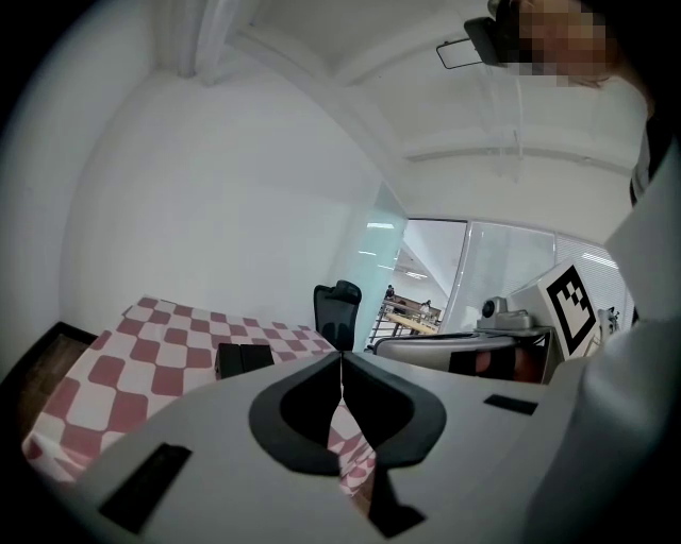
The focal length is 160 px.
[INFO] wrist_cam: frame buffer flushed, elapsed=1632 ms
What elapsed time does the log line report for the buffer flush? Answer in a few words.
1632 ms
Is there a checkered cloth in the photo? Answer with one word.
Yes
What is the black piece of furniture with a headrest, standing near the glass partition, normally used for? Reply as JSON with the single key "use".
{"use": "sitting on"}
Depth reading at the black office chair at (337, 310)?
1.33 m
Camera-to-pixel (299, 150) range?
1.14 m
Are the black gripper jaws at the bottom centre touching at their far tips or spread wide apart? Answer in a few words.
Touching at the tips
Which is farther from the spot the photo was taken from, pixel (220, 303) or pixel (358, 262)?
pixel (358, 262)
